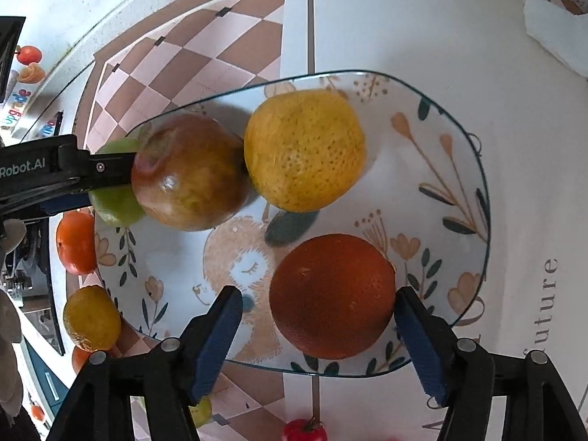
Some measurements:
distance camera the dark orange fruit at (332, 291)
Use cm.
8.7 centimetres
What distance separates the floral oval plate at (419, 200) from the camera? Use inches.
5.2 inches
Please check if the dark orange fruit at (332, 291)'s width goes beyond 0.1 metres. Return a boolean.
false
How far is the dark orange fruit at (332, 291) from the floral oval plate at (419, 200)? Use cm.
7.2 centimetres
